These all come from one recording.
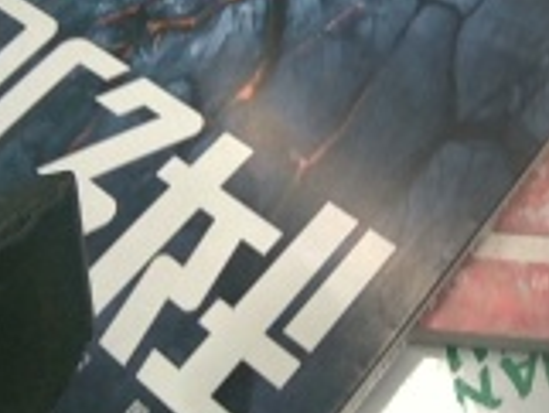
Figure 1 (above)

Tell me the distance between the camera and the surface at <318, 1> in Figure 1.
roughly 14.8 cm
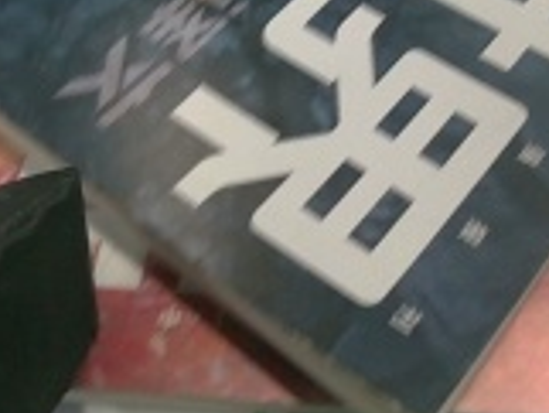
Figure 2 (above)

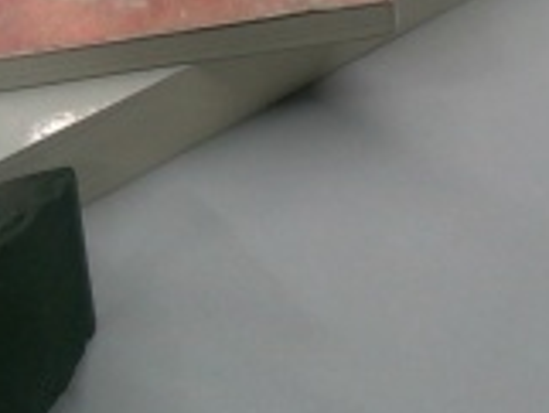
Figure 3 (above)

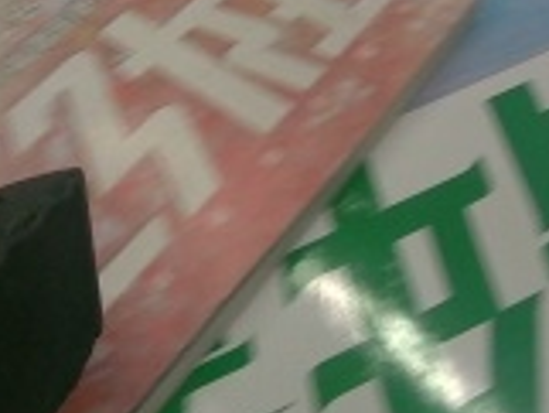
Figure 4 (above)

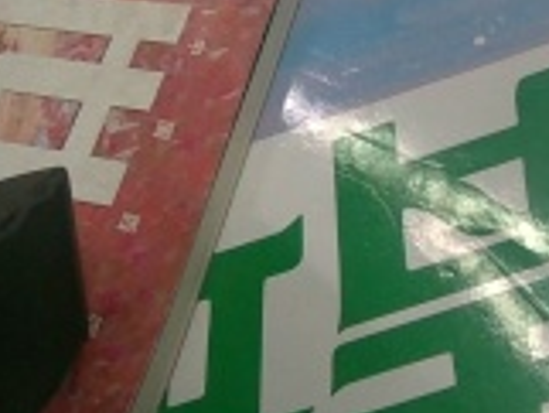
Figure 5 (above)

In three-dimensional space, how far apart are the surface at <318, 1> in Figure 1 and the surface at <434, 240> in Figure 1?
roughly 5.8 cm
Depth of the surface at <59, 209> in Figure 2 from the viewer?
roughly 8.2 cm
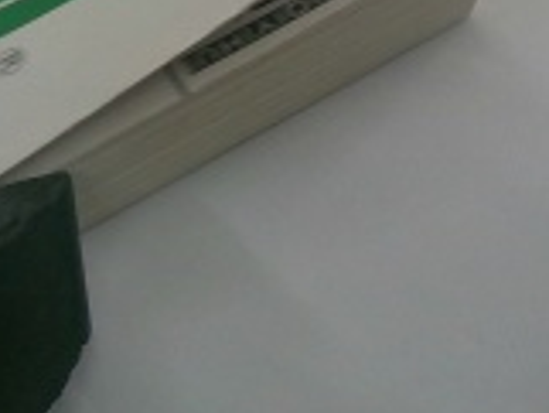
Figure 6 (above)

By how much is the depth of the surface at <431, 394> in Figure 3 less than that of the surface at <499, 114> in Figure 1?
3.6 cm
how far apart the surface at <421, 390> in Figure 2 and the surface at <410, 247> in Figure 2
roughly 1.8 cm
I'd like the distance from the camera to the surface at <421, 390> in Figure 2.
roughly 8.4 cm
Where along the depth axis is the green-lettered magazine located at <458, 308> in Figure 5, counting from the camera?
roughly 8.9 cm
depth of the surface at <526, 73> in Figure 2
roughly 10.3 cm
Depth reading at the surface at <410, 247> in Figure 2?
roughly 9.2 cm
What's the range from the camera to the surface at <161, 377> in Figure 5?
roughly 9.6 cm
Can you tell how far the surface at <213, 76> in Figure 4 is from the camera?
roughly 13.4 cm
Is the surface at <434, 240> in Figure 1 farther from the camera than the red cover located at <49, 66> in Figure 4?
no
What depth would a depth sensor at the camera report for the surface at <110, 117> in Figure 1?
roughly 14.3 cm
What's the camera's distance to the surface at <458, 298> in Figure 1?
roughly 12.2 cm
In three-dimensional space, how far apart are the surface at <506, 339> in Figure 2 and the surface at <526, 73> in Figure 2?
roughly 3.8 cm
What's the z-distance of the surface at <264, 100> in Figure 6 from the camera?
roughly 10.9 cm
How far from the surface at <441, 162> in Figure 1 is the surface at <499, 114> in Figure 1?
roughly 1.5 cm
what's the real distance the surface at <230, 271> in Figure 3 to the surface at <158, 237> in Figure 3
roughly 1.1 cm
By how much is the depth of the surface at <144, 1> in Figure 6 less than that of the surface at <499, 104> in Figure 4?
3.0 cm
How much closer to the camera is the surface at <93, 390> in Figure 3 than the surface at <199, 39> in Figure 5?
2.4 cm
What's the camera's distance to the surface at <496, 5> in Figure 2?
roughly 10.9 cm
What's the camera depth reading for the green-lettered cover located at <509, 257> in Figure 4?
roughly 11.7 cm
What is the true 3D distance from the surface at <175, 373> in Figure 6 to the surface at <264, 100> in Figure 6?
roughly 4.0 cm
